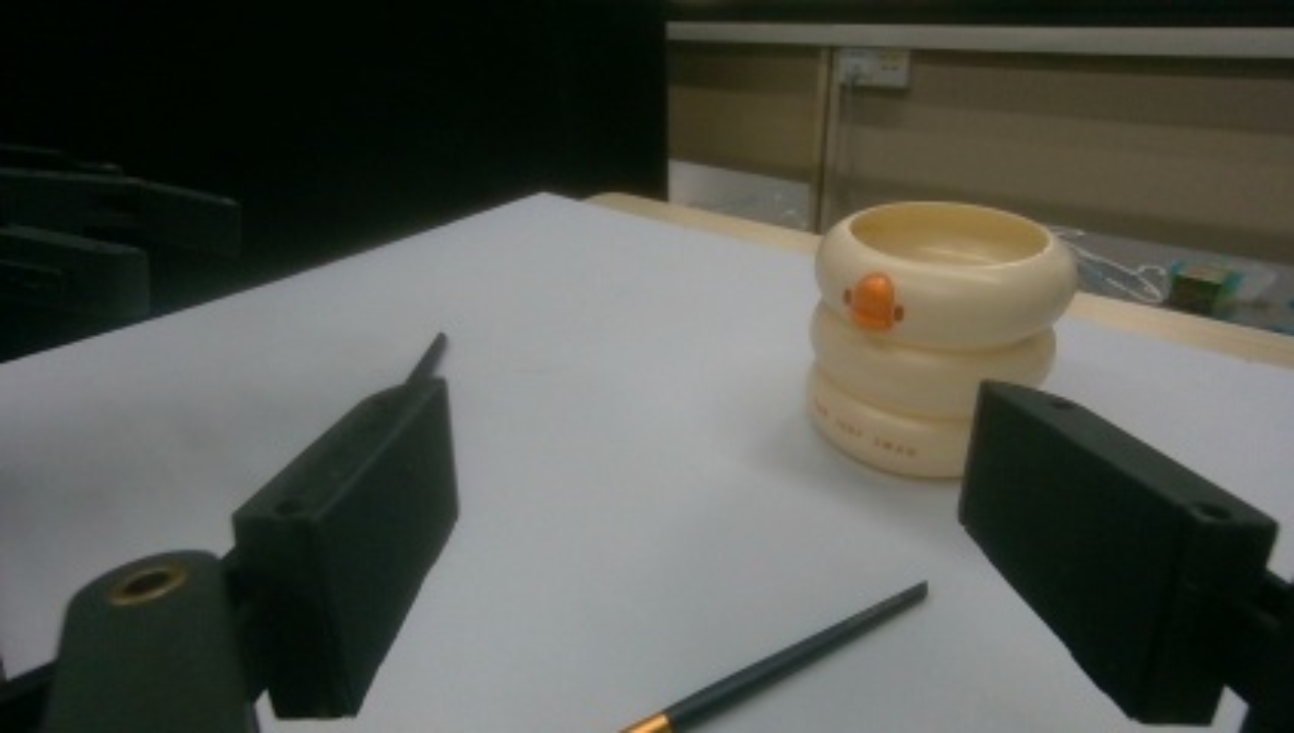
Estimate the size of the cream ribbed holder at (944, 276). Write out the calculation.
Actual size ≈ 12.9 cm
Edge pixels: (935, 478), (949, 203)
Apparent size = sqrt((949 - 935)^2 + (478 - 203)^2) = 275 px
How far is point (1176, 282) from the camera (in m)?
1.793
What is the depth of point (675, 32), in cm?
169.6
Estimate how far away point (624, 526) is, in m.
0.279
